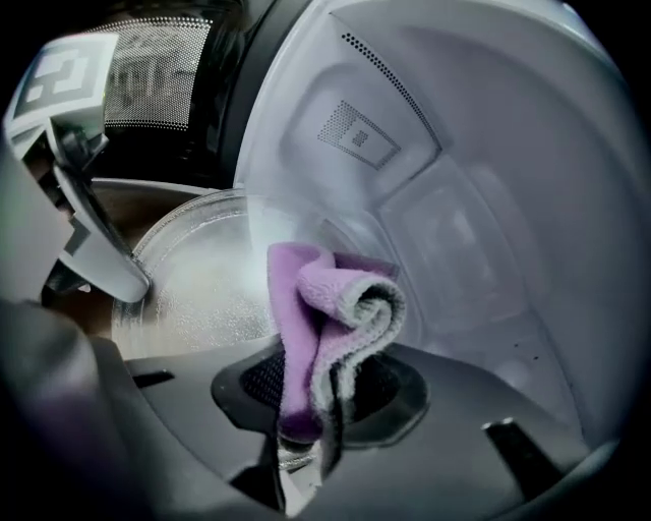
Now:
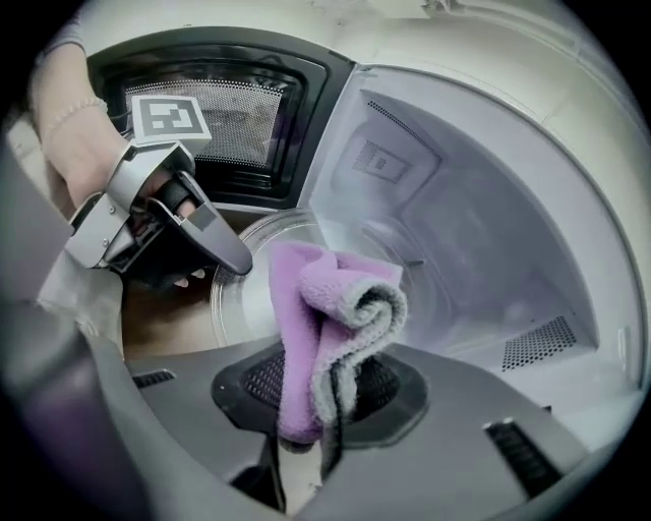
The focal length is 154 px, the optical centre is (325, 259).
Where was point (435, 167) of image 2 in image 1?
[433, 156]
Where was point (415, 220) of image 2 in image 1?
[396, 219]
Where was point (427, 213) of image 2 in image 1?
[413, 213]
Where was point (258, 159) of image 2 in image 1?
[174, 118]
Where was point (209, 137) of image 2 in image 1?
moved
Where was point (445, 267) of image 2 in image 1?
[424, 282]
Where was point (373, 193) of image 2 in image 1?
[347, 178]
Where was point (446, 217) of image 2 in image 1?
[435, 222]
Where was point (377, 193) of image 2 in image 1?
[352, 179]
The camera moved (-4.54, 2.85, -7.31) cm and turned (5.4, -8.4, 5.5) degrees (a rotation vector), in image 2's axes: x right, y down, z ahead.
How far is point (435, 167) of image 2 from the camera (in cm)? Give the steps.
Match in image 1: (433, 156)
Lens distortion: too large to triangulate
Depth by eye ≈ 26.1 cm
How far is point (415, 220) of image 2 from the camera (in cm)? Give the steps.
Match in image 1: (396, 219)
Lens distortion: too large to triangulate
Depth by eye ≈ 34.6 cm
